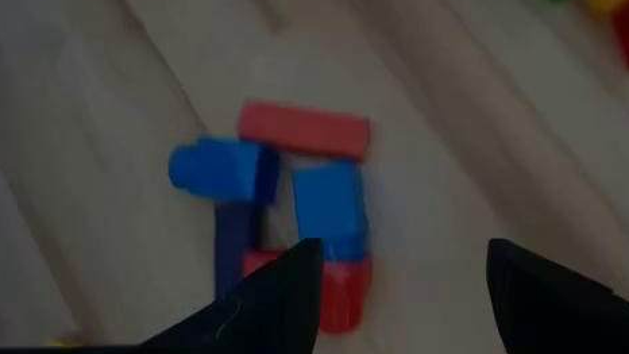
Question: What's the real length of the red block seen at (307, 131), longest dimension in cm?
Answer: 7.7 centimeters

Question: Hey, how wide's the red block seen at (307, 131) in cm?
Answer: 2.4 centimeters

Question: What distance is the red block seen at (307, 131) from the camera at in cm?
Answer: 25.2 centimeters

